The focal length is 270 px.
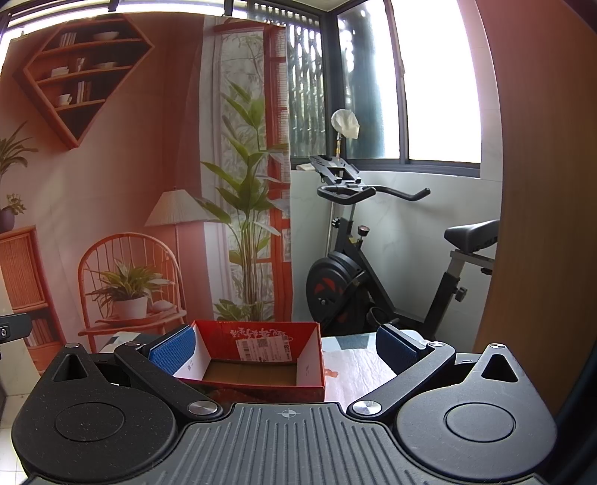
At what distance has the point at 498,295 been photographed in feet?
1.529

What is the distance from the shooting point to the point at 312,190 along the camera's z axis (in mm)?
1634

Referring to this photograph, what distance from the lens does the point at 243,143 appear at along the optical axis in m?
1.028

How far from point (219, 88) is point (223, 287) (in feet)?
2.657

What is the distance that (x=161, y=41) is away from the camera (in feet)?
2.403

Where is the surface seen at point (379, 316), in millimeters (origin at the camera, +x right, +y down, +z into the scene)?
(356, 209, 999)

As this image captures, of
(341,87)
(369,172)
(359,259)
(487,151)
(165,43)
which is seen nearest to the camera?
(165,43)

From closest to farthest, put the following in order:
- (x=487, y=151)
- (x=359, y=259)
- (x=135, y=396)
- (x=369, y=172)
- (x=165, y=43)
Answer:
(x=135, y=396), (x=165, y=43), (x=487, y=151), (x=359, y=259), (x=369, y=172)

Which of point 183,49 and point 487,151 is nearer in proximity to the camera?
point 183,49

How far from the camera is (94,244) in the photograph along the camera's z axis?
2.714ft

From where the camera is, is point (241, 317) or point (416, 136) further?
point (416, 136)

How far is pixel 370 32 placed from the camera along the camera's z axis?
1.353m

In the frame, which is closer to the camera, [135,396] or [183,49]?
[135,396]

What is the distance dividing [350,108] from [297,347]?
5.513 ft

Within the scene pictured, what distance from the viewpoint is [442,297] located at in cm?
90.5

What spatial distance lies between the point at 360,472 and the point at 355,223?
1.553 meters

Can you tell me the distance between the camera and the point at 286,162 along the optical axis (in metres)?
1.143

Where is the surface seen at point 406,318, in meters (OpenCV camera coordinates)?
(0.510, 0.241, 1.072)

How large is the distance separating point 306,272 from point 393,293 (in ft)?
1.780

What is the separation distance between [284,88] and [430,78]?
82.3 cm

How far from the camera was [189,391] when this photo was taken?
0.064 meters

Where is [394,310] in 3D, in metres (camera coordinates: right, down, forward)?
(0.478, 0.216, 1.143)

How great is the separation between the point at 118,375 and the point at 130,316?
104.7cm
